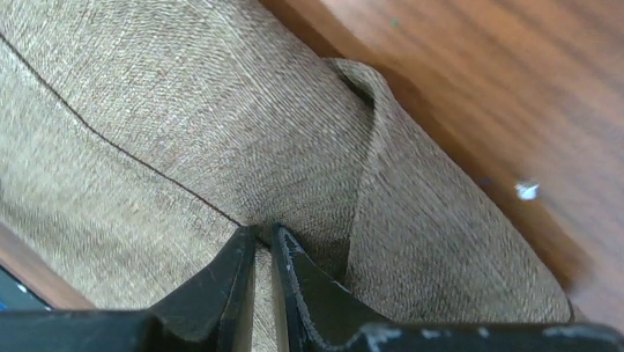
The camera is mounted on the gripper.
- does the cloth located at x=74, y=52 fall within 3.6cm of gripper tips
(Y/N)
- N.
